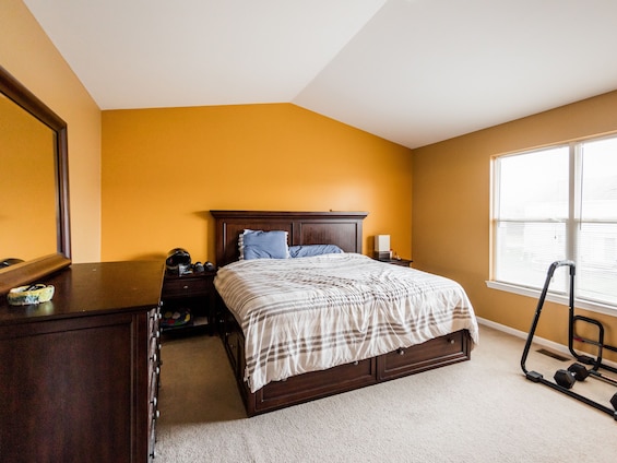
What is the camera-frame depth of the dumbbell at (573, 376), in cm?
263.9
